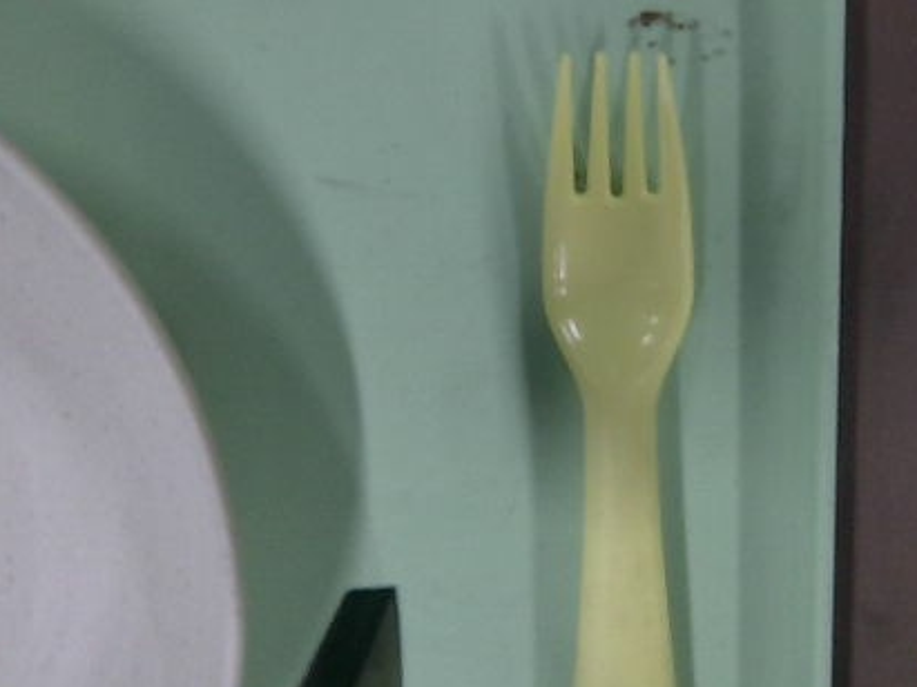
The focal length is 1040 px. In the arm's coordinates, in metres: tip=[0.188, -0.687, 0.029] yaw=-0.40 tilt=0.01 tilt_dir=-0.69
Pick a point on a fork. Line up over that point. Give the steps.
Fork: at (619, 268)
Spot straight below the gripper: (656, 555)
Gap right in the picture: about -0.006 m
Gap up in the picture: about 0.053 m
Picture right, in the arm's axes = (cos(yaw), sin(yaw)) = (cos(-0.40), sin(-0.40)) = (0.921, -0.389)
Picture up, in the arm's axes = (-sin(yaw), cos(yaw)) = (0.389, 0.921)
Move = gap right * picture right + gap up * picture up = -0.006 * (0.921, -0.389) + 0.053 * (0.389, 0.921) = (0.015, 0.051) m
New position = tip + move = (0.188, -0.687) + (0.015, 0.051) = (0.203, -0.636) m
Length of the move = sqrt(0.015^2 + 0.051^2) = 0.053 m
Lined up to begin with (within 0.02 m)? 0.053 >= 0.02, so no
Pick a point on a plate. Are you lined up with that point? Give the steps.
Plate: at (59, 610)
Spot straight below the gripper: (656, 555)
Gap right in the picture: about -0.109 m
Gap up in the picture: about -0.008 m
Picture right, in the arm's axes = (cos(yaw), sin(yaw)) = (cos(-0.40), sin(-0.40)) = (0.921, -0.389)
Picture up, in the arm's axes = (-sin(yaw), cos(yaw)) = (0.389, 0.921)
Move = gap right * picture right + gap up * picture up = -0.109 * (0.921, -0.389) + (-0.008) * (0.389, 0.921) = (-0.104, 0.035) m
New position = tip + move = (0.188, -0.687) + (-0.104, 0.035) = (0.084, -0.652) m
Length of the move = sqrt((-0.104)^2 + 0.035^2) = 0.110 m
Lined up (within 0.02 m)? 0.110 >= 0.02, so no
